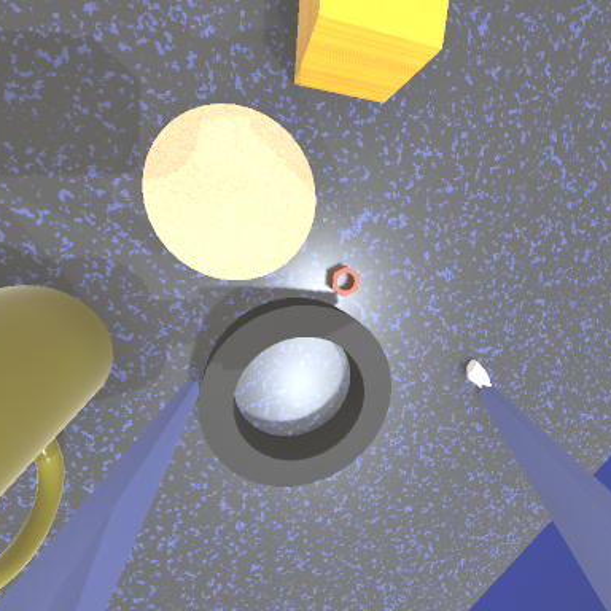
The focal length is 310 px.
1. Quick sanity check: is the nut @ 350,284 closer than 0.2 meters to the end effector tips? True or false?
true
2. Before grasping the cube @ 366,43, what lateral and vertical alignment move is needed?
0.012 meters right and 0.117 meters up
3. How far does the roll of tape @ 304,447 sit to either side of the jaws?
0.015 meters left
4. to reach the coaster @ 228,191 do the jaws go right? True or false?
false
